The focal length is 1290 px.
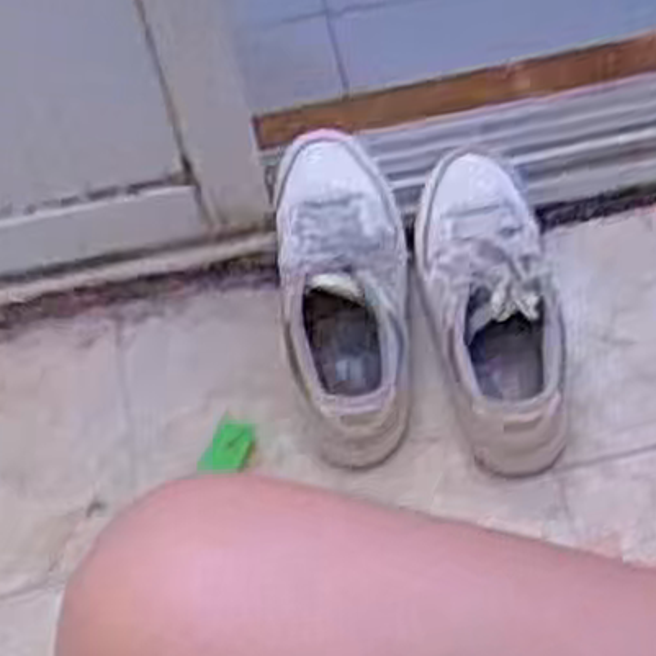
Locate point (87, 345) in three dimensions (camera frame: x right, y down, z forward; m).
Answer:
(-0.184, 0.015, 1.020)

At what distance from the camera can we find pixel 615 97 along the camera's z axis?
104.9 cm

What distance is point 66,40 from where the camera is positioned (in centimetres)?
102.5

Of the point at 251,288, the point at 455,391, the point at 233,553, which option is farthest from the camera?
the point at 251,288

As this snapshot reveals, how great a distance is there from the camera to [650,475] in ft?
2.915

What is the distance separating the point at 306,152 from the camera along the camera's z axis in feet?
3.216

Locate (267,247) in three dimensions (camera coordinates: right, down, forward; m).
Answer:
(-0.046, -0.062, 1.036)

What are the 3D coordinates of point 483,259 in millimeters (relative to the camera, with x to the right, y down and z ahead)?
(105, -46, 877)

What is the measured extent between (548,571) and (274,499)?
10.5cm

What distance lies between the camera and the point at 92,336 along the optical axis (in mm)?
1021

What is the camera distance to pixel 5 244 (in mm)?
990

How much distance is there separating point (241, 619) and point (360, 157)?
2.052 ft

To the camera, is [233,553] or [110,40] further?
[110,40]

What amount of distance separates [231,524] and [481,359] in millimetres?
442

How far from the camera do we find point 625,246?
1003 millimetres

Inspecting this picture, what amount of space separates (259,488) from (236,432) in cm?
48.8

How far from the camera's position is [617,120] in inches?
40.93

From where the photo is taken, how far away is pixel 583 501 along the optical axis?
2.890ft

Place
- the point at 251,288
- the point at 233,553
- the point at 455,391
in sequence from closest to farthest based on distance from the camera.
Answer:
the point at 233,553, the point at 455,391, the point at 251,288

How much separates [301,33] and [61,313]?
87.7 centimetres

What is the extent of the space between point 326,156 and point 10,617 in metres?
0.402
